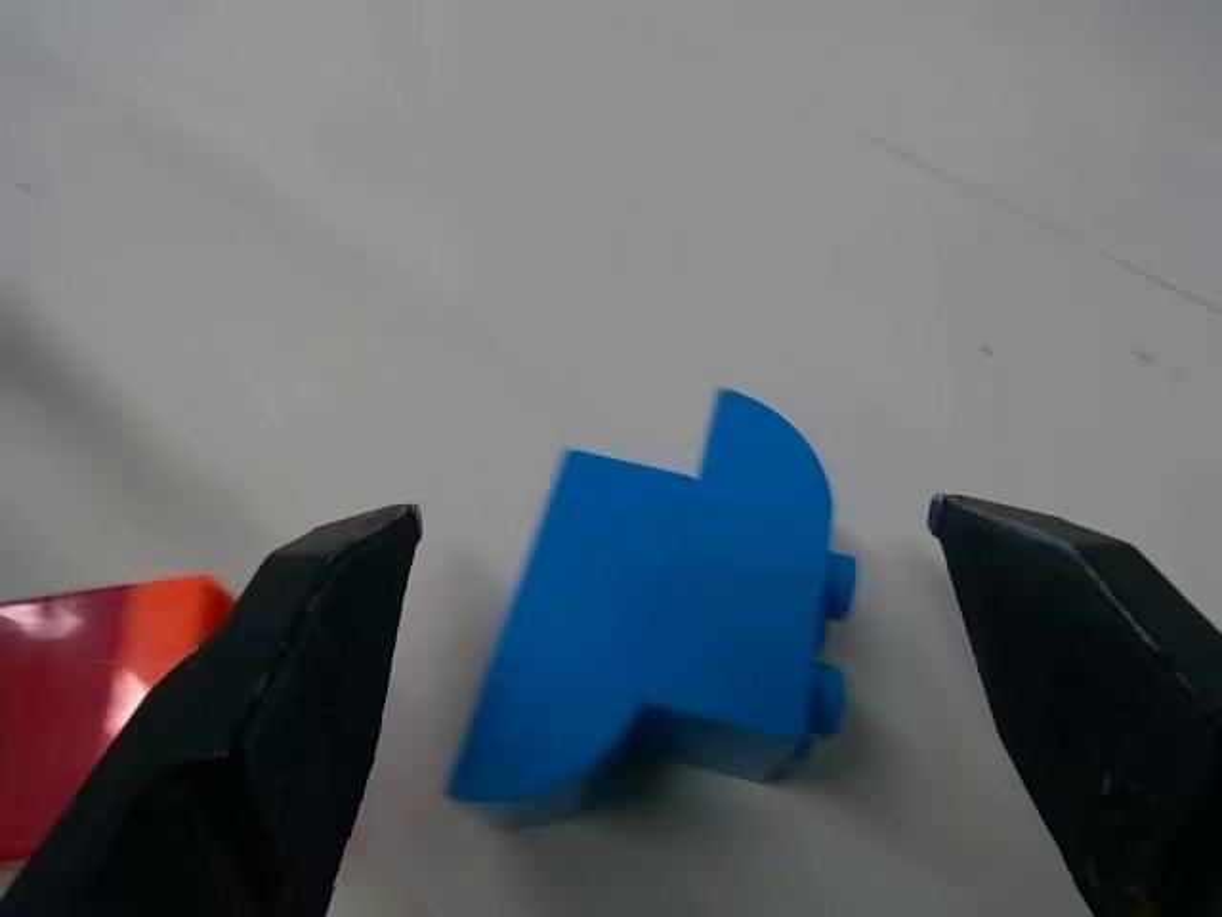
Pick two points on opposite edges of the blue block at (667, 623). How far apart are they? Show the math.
Real size ≈ 4.4 cm
Edges: (525, 572), (845, 688)
Apparent size = √((845 - 525)² + (688 - 572)²) = 340 px
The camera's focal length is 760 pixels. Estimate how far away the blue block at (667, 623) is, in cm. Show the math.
Depth = focal length · real size / apparent size = 760 · 4.4 / 340 = 9.8 cm
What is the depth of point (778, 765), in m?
0.098
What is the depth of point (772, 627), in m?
0.094
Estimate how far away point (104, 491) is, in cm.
13.7
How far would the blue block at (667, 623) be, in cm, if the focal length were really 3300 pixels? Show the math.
Depth = focal length · real size / apparent size = 3300 · 4.4 / 340 = 42.7 cm
